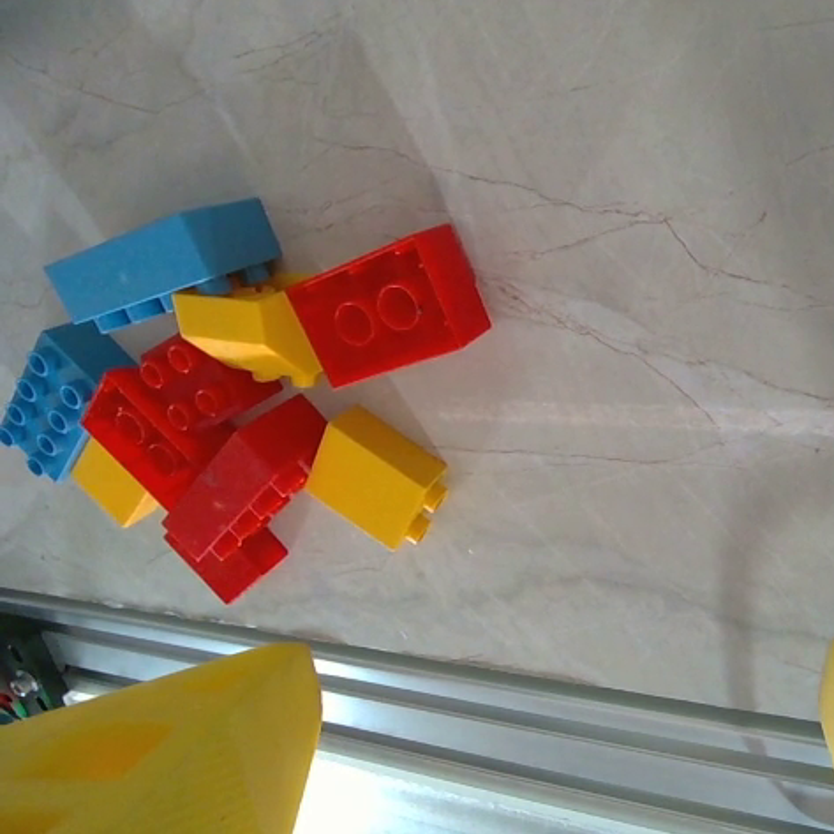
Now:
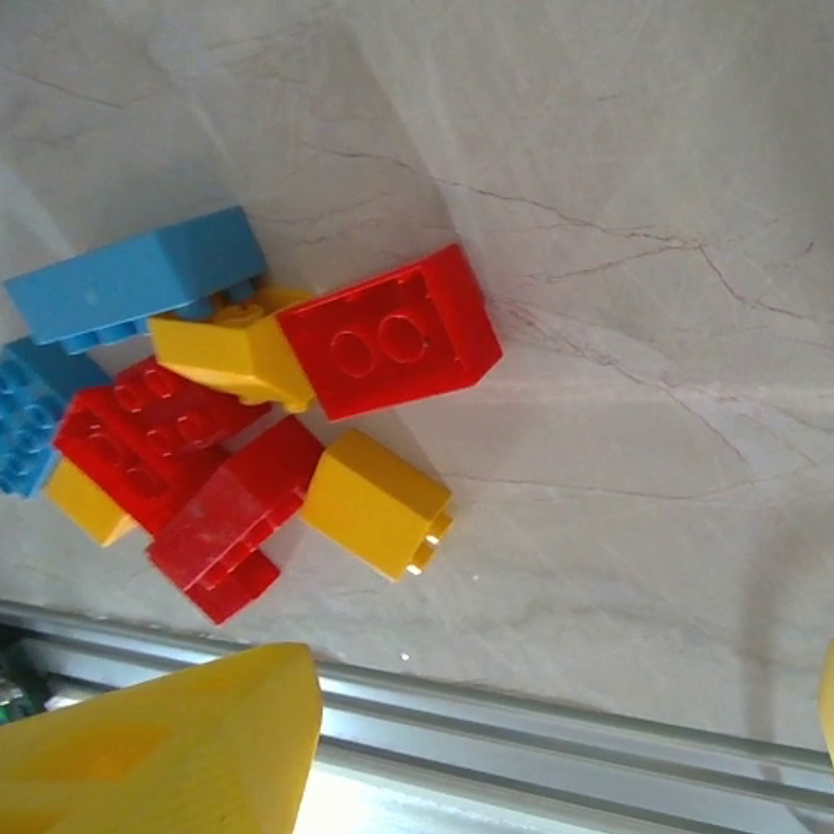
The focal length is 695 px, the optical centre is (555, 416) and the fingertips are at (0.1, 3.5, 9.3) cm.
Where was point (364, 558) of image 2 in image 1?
[365, 529]
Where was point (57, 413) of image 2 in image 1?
[87, 394]
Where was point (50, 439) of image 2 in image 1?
[79, 419]
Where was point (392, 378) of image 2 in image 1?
[389, 345]
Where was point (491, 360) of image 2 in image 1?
[479, 328]
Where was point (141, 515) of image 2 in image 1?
[160, 492]
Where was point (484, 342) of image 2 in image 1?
[472, 311]
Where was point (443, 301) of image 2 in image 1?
[434, 271]
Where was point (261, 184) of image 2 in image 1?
[277, 177]
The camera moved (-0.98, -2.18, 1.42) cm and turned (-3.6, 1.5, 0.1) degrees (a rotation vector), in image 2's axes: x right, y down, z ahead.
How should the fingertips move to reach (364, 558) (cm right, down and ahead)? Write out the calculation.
Match in image 1: (365, 529)
Lens distortion: small
Corrected for the turn = (365, 529) rotated by (3.6, -1.5, -0.1) degrees = (347, 486)
Parallax in y = 486 - 558 = -72 px
Pixels from centre = 486 - 416 = 70 px
Depth = (focal length * move down - pixels from centre * move ahead) / parallax = (695 * (-2.18) - 70 * 1.42) / (-72) = (-1515.1 - 99.4) / (-72) = -1614.5 / (-72) = 22.4 cm
Right of the camera = (x - centre x) * depth / focal length = (364 - 555) * 22.4 / 695 = -6.2 cm
Down from the camera = (y - centre y) * depth / focal length = (558 - 416) * 22.4 / 695 = 4.6 cm
Offset = (right, down, depth) - fingertips = (-6.2, 4.6, 22.4) - (0.1, 3.5, 9.3) = (-6.3, 1.1, 13.1) cm
Would the fingertips close on that exact spot? no
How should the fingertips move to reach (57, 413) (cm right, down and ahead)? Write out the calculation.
Match in image 1: (87, 394)
Lens distortion: small
Corrected for the turn = (87, 394) rotated by (3.6, -1.5, -0.1) degrees = (58, 350)
Parallax in y = 350 - 413 = -63 px
Pixels from centre = 350 - 416 = -66 px
Depth = (focal length * move down - pixels from centre * move ahead) / parallax = (695 * (-2.18) - (-66) * 1.42) / (-63) = (-1515.1 - (-93.72)) / (-63) = -1421.38 / (-63) = 22.6 cm
Right of the camera ≈ -16.4 cm
Down from the camera ≈ -0.1 cm
Offset = (right, down, depth) - fingertips = (-16.4, -0.1, 22.6) - (0.1, 3.5, 9.3) = (-16.5, -3.6, 13.3) cm
Would the fingertips close on that exact spot? no
